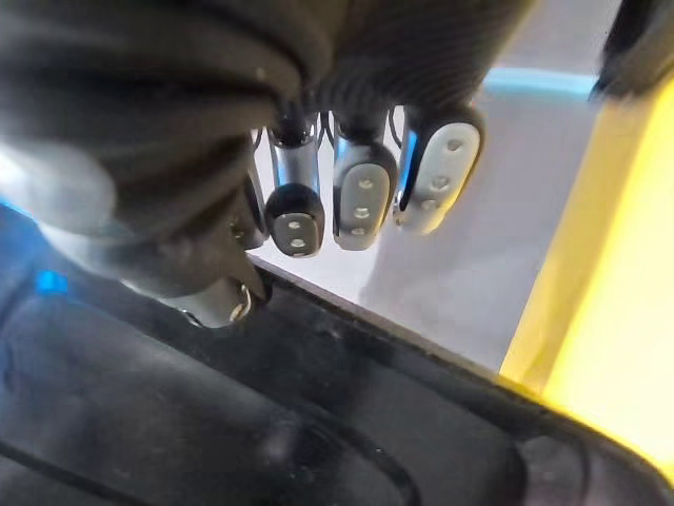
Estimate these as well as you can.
how far away is pixel (226, 238) from the camera in this shot
I need it in inches. Reply in plain English.
Answer:
2.9 inches, roughly.
I wonder if pixel (272, 305) is further away from the camera than pixel (79, 213).
Answer:
Yep
depth of pixel (482, 477)
I need it in inches. Reply in plain English.
Answer:
Estimated at 8.2 inches.
Estimate how far from the lens pixel (91, 470) is. I need it in inches. Reply in plain English.
Answer:
7.2 inches or so.
